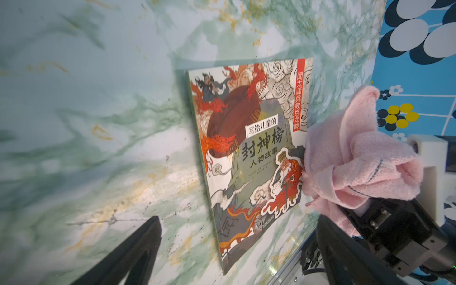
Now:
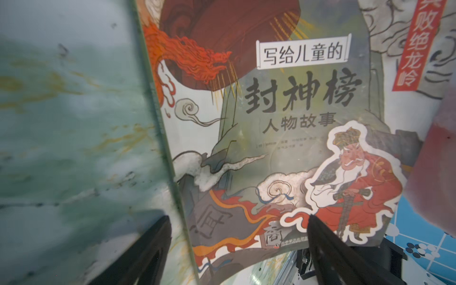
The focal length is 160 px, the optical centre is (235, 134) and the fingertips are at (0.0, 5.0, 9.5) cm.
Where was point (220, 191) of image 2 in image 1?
[232, 207]
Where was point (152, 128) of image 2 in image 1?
[199, 180]
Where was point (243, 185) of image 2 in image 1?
[242, 200]
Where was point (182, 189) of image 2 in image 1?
[215, 212]
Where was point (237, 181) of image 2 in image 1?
[240, 198]
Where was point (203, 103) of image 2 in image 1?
[224, 163]
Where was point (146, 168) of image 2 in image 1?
[196, 200]
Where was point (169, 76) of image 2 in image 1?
[210, 156]
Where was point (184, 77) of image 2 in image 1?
[216, 154]
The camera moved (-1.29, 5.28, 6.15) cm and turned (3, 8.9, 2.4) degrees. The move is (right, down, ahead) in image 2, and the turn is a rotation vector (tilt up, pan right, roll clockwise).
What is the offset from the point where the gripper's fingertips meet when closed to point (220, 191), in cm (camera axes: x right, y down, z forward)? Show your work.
In image 1: (232, 207)
Lens distortion: small, but non-square pixels can throw off triangulation
Depth ≈ 10.5 cm
Right of the camera ≈ -1.0 cm
Down from the camera ≈ 3.5 cm
Offset = (right, down, depth) - fingertips = (-1.0, 3.5, 10.5) - (0.0, 5.0, 9.5) = (-1.0, -1.5, 1.0) cm
Between the fingers? no
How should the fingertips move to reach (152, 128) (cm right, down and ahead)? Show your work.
In image 1: (199, 180)
Lens distortion: small
Corrected for the turn = (199, 180) rotated by (-3, -8.9, -2.4) degrees = (173, 194)
Parallax in y = 194 - 128 = 66 px
Pixels from centre = 194 - 134 = 60 px
Depth = (focal length × move down - pixels from centre × move ahead) / parallax = (160 × 5.28 - 60 × 6.15) / 66 = (844.8 - 369) / 66 = 475.8 / 66 = 7.2 cm
Right of the camera = (x - centre x) × depth / focal length = (152 - 235) × 7.2 / 160 = -3.7 cm
Down from the camera = (y - centre y) × depth / focal length = (128 - 134) × 7.2 / 160 = -0.3 cm
Offset = (right, down, depth) - fingertips = (-3.7, -0.3, 7.2) - (0.0, 5.0, 9.5) = (-3.7, -5.3, -2.3) cm
Between the fingers? no
